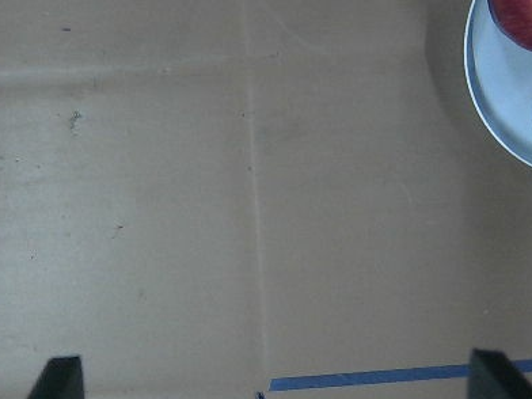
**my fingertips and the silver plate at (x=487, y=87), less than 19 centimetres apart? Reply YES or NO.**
NO

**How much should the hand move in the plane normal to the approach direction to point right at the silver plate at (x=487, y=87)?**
right 16.6 centimetres, up 6.4 centimetres

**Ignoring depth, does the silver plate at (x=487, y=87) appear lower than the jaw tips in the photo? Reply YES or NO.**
NO

